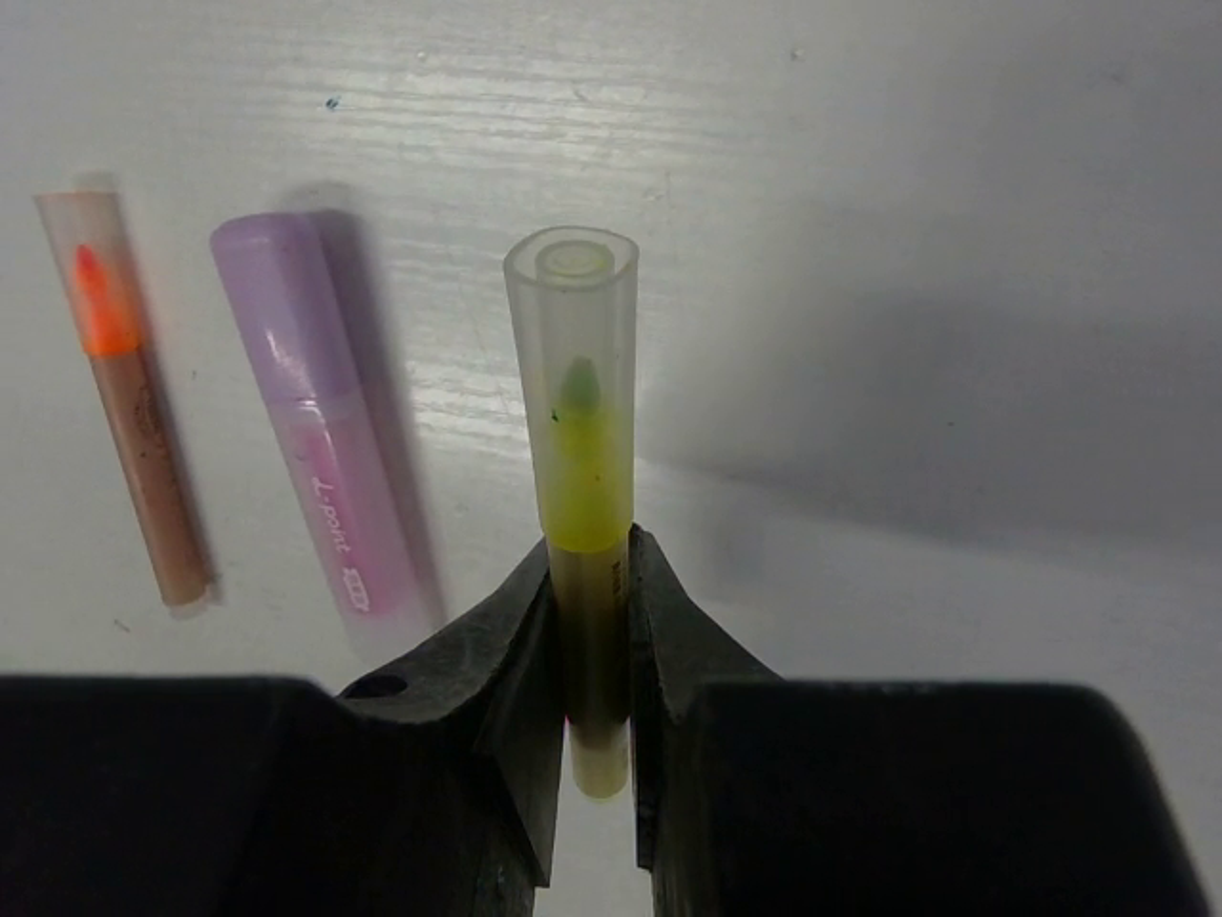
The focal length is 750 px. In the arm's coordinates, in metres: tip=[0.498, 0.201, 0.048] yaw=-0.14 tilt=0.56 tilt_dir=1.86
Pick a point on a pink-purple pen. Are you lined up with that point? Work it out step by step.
Pink-purple pen: at (270, 253)
Going straight down, the gripper lands at: (636, 488)
Offset right in the image ≈ -0.074 m
Offset up in the image ≈ 0.054 m
Image right, in the arm's axes = (cos(yaw), sin(yaw)) = (cos(-0.14), sin(-0.14)) = (0.990, -0.140)
Image up, in the arm's axes = (-sin(yaw), cos(yaw)) = (0.140, 0.990)
Move = offset right × image right + offset up × image up = -0.074 × (0.990, -0.140) + 0.054 × (0.140, 0.990) = (-0.066, 0.064) m
New position = tip + move = (0.498, 0.201) + (-0.066, 0.064) = (0.432, 0.265) m
Length of the move = √((-0.066)² + 0.064²) = 0.092 m
Lined up (within 0.02 m)? 0.092 ≥ 0.02, so no
